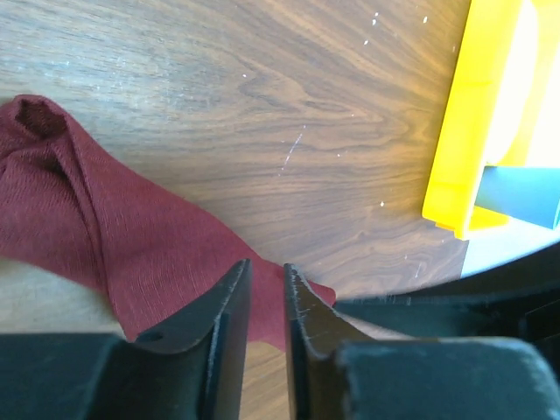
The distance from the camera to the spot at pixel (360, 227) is 35.7 centimeters.
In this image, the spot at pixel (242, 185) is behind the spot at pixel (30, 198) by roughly 9.0 centimeters.
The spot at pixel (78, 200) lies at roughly 15.5 centimeters from the camera.
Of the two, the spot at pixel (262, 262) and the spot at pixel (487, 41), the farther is the spot at pixel (487, 41).
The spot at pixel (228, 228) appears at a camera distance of 22.8 centimeters.
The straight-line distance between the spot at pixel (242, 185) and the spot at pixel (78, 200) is 10.4 centimeters.
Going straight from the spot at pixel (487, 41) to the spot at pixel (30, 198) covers 46.3 centimeters.
